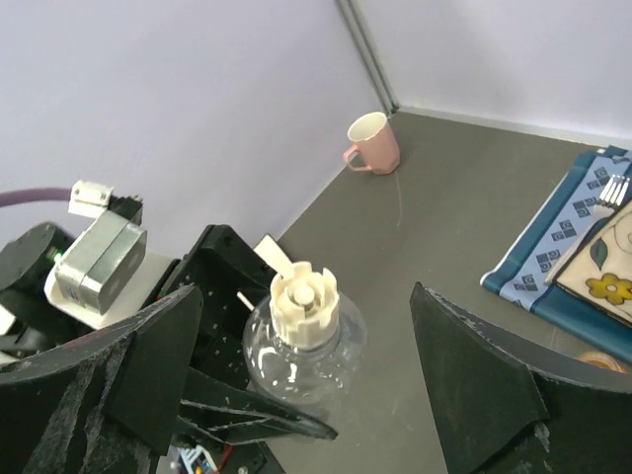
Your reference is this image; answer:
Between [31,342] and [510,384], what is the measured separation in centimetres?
27.2

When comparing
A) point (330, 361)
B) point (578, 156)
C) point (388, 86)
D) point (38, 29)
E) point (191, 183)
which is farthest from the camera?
point (388, 86)

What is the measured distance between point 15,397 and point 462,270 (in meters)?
0.620

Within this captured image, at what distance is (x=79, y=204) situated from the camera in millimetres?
205

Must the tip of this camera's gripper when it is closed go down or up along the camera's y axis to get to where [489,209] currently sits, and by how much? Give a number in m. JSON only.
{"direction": "up", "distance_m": 0.072}

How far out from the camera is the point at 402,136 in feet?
2.894

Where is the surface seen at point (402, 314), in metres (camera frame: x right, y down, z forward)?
(0.137, 0.118, 0.615)

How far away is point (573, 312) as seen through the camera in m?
0.488

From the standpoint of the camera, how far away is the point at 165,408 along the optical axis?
11.2cm

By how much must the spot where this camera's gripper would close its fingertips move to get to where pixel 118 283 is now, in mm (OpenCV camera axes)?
(-100, 3, 54)

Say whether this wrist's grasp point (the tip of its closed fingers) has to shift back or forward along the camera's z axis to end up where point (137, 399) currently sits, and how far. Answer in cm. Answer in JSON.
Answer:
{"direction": "back", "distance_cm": 5.6}

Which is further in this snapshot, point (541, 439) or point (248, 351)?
point (248, 351)

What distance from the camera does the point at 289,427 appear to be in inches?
9.07

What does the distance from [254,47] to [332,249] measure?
0.420 metres

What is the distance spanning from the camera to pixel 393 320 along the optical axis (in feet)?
2.022

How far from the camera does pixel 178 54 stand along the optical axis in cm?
67.1

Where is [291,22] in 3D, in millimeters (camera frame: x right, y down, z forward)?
(-48, -437, 769)

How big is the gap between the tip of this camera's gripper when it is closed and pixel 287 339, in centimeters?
4.2

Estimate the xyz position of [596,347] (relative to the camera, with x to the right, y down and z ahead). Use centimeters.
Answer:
(33.6, 12.8, 45.8)

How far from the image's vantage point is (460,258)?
0.624 meters

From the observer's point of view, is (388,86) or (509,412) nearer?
(509,412)

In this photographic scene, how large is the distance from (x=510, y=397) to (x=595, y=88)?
705 millimetres

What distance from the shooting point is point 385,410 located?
0.539m

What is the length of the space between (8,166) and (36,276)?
492mm

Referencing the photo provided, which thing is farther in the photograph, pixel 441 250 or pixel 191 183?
pixel 191 183

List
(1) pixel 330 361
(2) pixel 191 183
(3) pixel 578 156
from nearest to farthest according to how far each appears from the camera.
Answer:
1. (1) pixel 330 361
2. (3) pixel 578 156
3. (2) pixel 191 183
